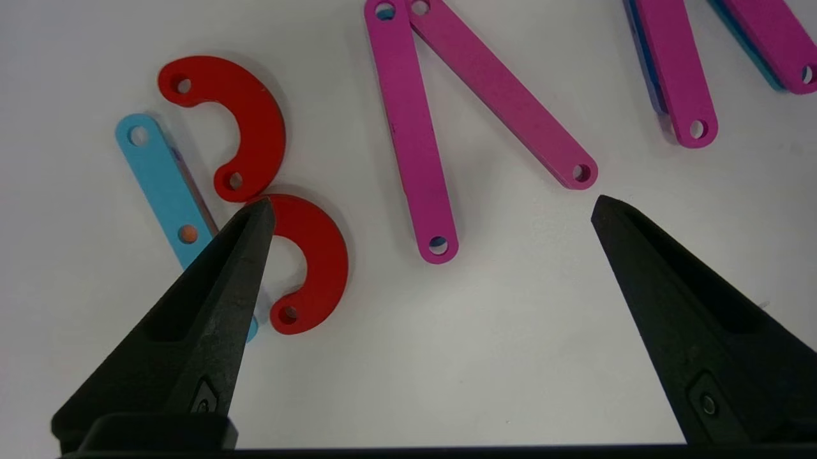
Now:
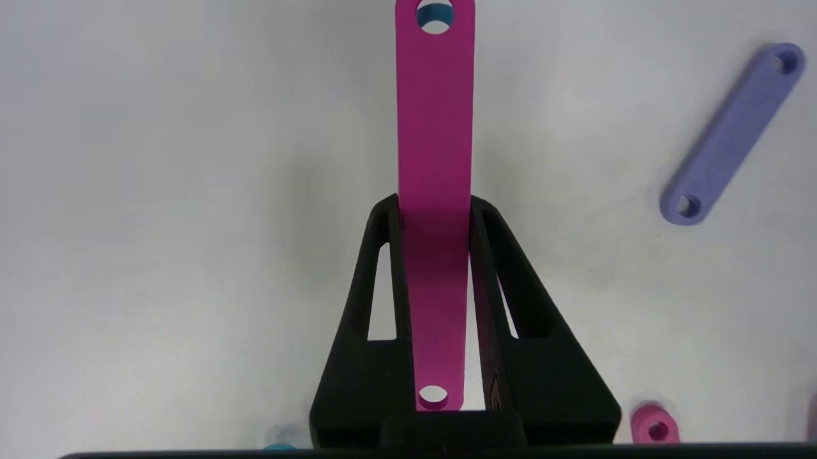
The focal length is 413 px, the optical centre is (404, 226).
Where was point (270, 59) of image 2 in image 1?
out of view
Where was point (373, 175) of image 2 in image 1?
out of view
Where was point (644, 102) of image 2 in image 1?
out of view
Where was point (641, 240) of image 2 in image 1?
out of view
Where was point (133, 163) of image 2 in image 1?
out of view
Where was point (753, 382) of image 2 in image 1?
out of view
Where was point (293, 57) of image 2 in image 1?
out of view
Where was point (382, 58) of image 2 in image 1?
out of view
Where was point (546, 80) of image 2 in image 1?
out of view
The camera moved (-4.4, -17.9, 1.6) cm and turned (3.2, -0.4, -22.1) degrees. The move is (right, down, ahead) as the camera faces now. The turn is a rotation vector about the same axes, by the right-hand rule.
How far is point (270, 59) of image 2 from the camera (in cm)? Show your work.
Match in image 1: out of view, so can't triangulate
Estimated depth: about 18.1 cm
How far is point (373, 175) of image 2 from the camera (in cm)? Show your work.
Match in image 1: out of view, so can't triangulate
Estimated depth: about 18.3 cm
